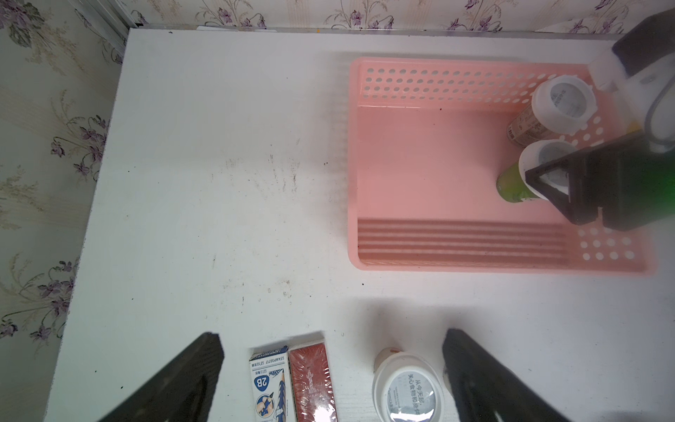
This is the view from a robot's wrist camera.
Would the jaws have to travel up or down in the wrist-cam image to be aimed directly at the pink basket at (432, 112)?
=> Up.
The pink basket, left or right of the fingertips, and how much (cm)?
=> 16.1 cm to the right.
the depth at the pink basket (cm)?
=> 38.3 cm.
